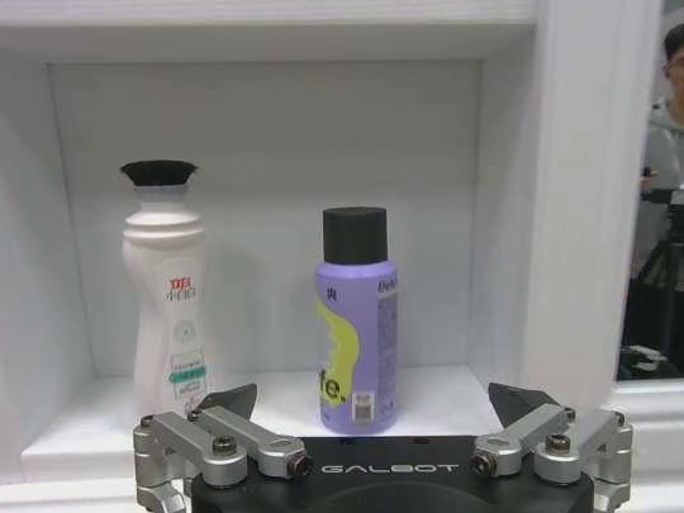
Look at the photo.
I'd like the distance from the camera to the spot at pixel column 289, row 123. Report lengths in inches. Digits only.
12.4

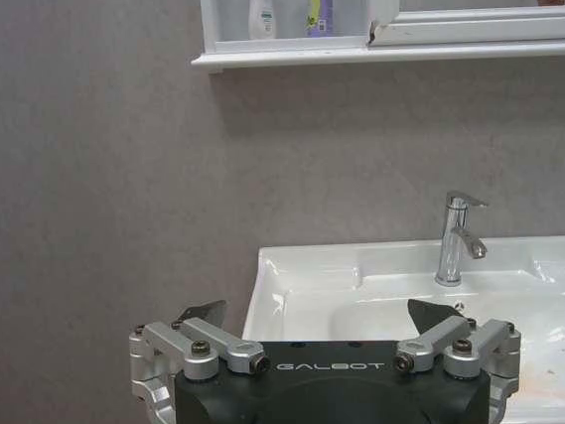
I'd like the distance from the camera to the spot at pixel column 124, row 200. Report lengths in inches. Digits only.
33.4

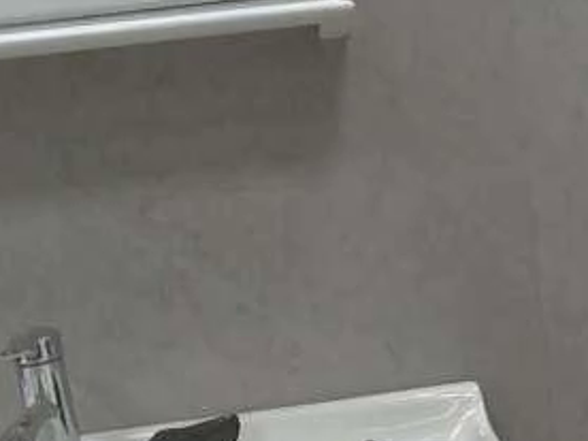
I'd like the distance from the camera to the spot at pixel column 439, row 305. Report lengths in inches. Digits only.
33.5

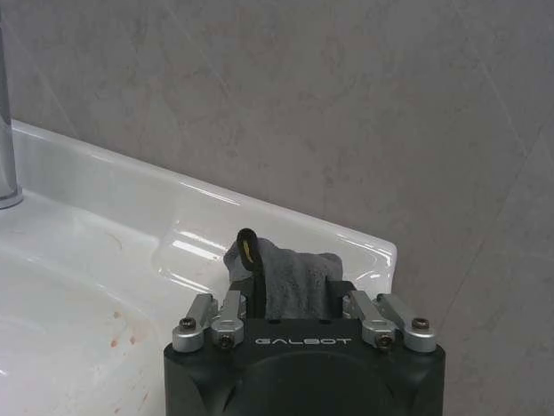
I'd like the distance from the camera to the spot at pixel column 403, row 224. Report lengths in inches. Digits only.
13.6

